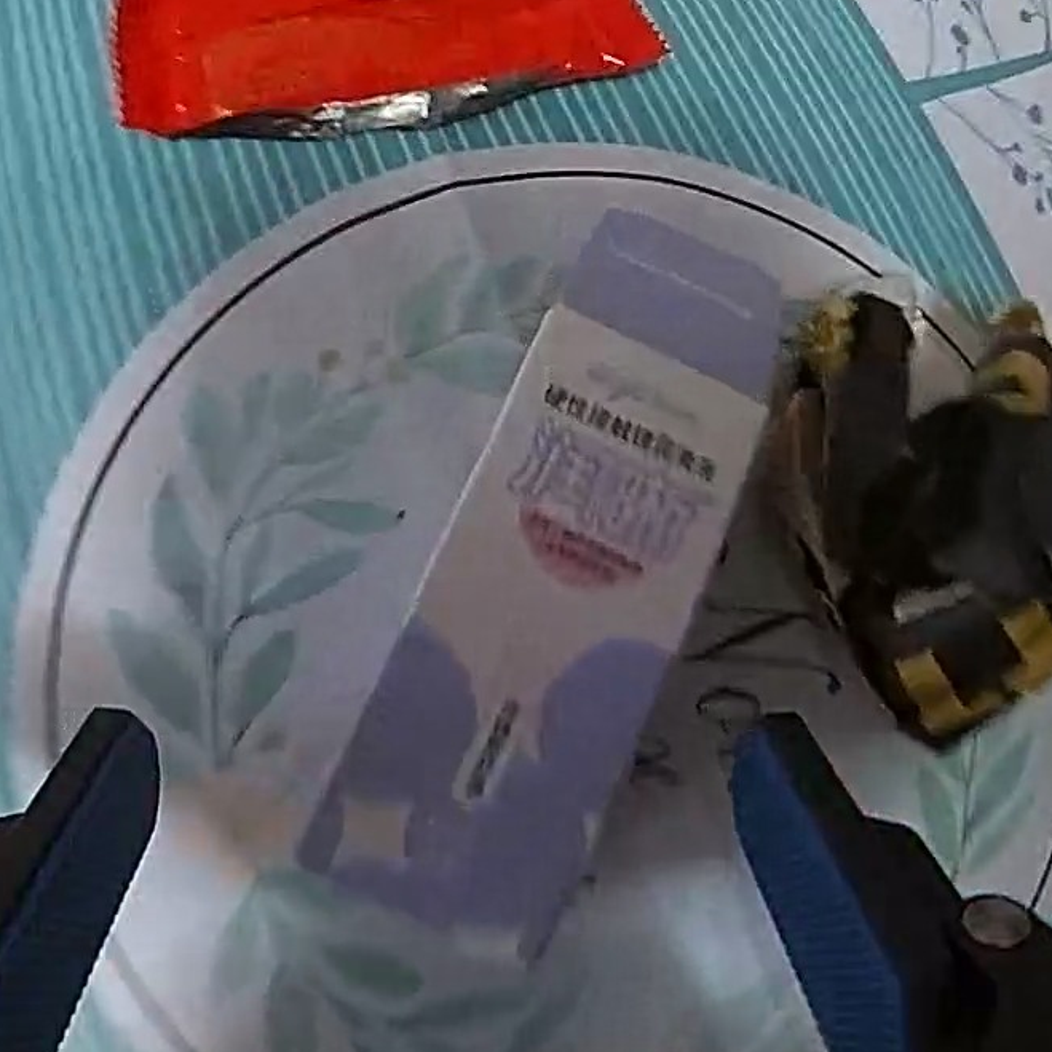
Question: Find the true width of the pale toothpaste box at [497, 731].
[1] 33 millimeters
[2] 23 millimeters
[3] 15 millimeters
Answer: [1] 33 millimeters

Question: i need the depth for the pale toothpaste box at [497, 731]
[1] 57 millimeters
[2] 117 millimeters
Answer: [2] 117 millimeters

